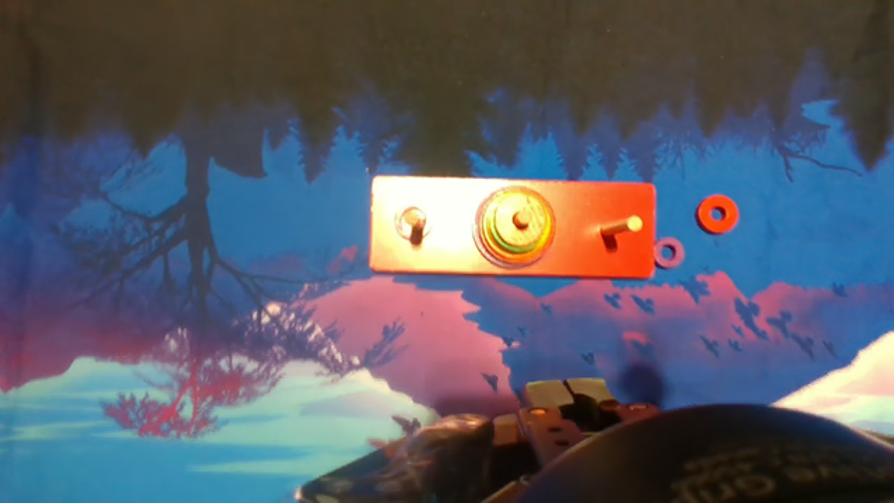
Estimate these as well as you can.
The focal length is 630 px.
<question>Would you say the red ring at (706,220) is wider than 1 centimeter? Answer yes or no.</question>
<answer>yes</answer>
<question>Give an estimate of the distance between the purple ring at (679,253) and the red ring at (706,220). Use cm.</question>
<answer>2.7 centimeters</answer>
